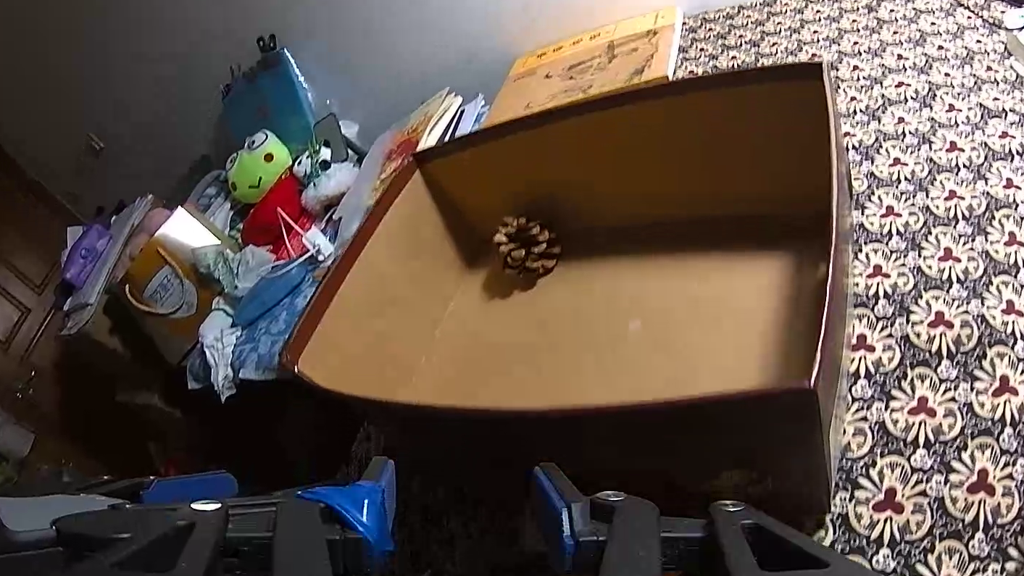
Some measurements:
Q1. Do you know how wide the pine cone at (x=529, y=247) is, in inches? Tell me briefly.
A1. The width of the pine cone at (x=529, y=247) is 2.1 in.

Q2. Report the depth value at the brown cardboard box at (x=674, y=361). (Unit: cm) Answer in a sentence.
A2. Seen from the camera, the brown cardboard box at (x=674, y=361) lies at a depth of 30.1 cm.

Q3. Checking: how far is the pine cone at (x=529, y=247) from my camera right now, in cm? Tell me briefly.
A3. The pine cone at (x=529, y=247) sits 39.8 cm from the camera.

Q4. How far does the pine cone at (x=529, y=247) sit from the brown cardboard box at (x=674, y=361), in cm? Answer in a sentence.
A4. The brown cardboard box at (x=674, y=361) and the pine cone at (x=529, y=247) are 14.7 cm apart.

